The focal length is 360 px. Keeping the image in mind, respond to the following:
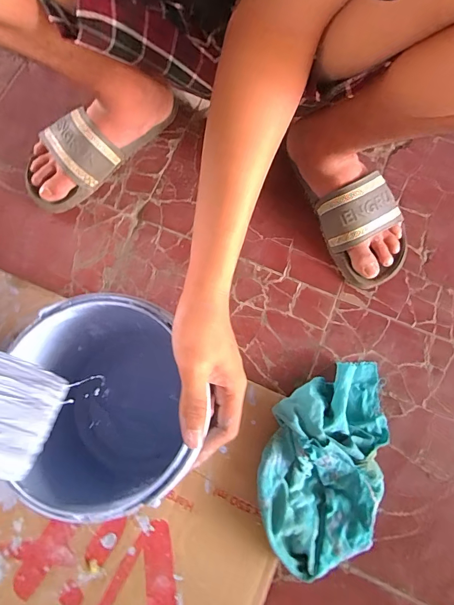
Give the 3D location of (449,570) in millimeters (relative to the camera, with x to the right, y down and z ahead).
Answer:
(262, 316, 425)

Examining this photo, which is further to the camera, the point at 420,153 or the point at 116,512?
the point at 420,153

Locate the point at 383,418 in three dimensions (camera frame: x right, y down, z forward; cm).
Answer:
(20.4, 15.1, 47.2)

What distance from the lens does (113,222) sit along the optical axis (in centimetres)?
55.6

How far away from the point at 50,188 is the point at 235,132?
1.173 ft

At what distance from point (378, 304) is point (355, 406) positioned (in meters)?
0.147

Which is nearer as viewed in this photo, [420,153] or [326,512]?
[326,512]

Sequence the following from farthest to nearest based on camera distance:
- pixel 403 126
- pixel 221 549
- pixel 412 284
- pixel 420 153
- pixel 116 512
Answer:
pixel 420 153
pixel 412 284
pixel 221 549
pixel 403 126
pixel 116 512

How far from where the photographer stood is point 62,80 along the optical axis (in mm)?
617

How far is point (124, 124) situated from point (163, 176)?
0.311 feet

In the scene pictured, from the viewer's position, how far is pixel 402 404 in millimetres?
482

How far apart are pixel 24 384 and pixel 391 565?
1.537ft

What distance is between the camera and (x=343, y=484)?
17.52 inches

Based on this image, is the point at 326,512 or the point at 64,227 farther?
the point at 64,227

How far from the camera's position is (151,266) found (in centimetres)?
53.7

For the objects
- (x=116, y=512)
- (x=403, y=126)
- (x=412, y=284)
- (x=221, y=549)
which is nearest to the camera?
(x=116, y=512)

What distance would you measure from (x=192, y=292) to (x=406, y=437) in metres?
0.357

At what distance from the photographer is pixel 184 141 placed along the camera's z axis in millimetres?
590

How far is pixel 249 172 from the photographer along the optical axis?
30.6cm

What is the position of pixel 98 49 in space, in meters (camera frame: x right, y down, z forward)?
(-0.125, -0.246, 0.351)

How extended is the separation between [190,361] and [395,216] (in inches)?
15.06

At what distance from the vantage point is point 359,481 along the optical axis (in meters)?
0.436

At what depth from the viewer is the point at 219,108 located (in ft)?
1.002
